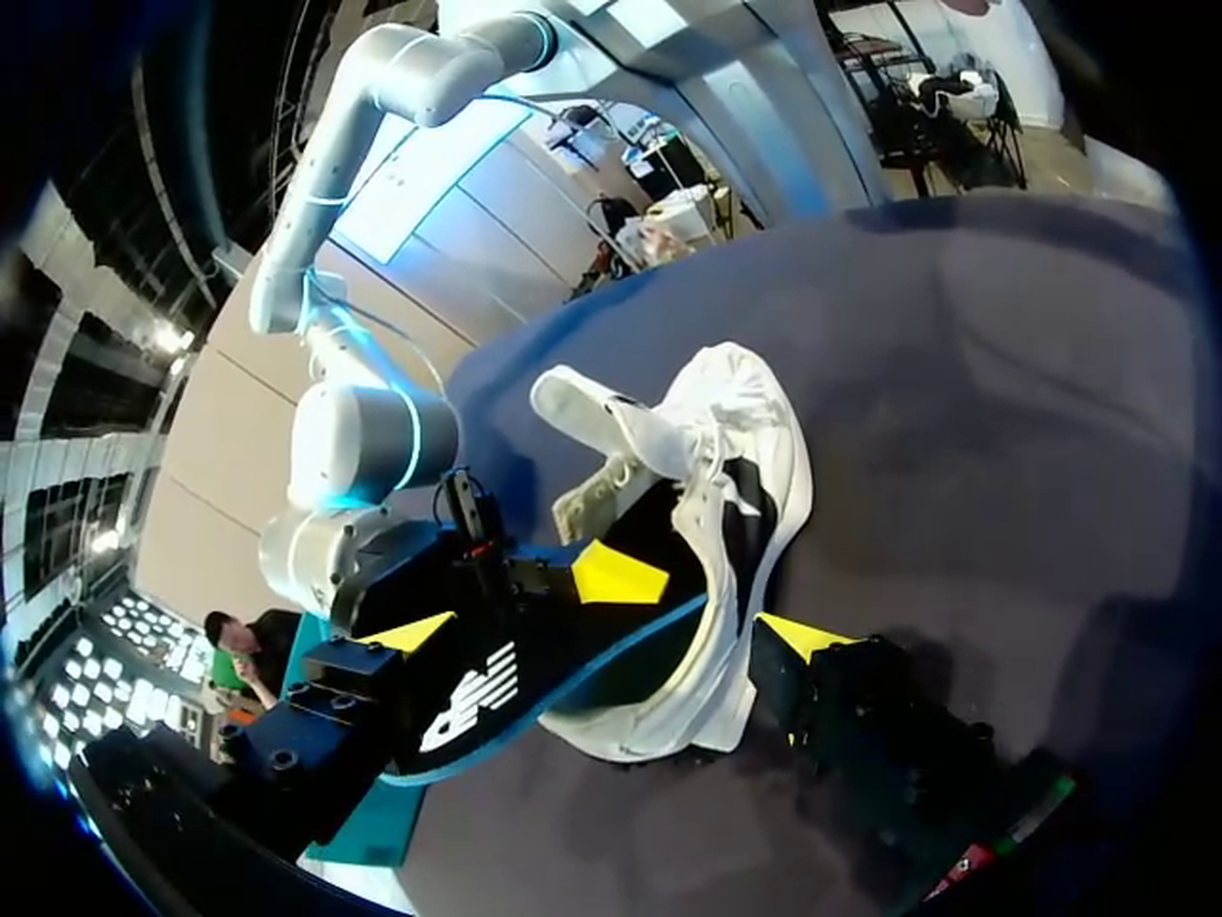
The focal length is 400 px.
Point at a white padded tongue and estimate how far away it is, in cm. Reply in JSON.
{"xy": [631, 434], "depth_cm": 15.5}
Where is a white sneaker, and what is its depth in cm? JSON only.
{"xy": [722, 444], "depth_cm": 21.1}
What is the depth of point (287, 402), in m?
1.623
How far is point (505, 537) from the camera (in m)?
0.212
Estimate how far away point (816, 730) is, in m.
0.060
